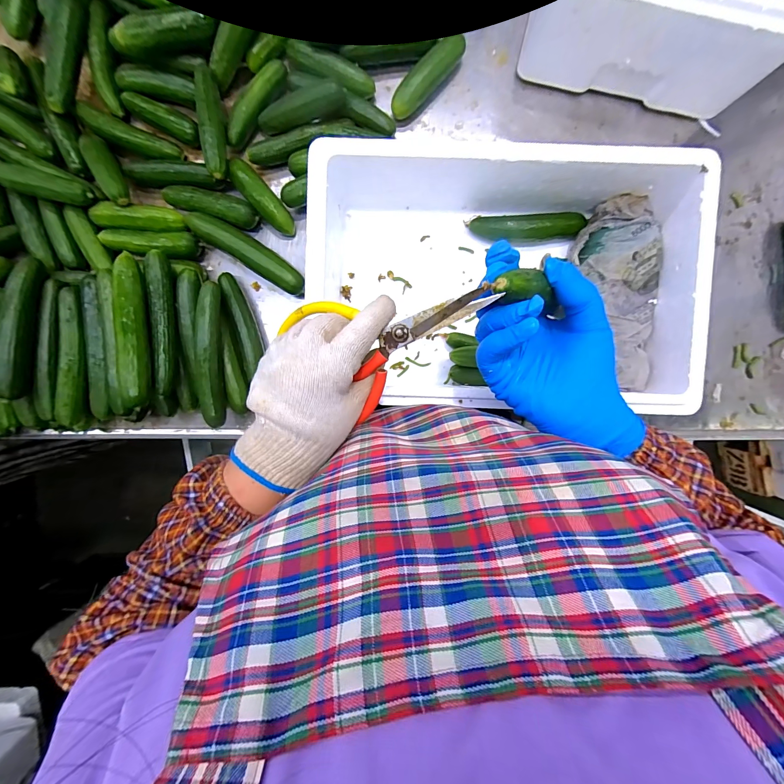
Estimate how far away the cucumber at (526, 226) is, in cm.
42.8
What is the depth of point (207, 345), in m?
0.419
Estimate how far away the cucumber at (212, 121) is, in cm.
41.4
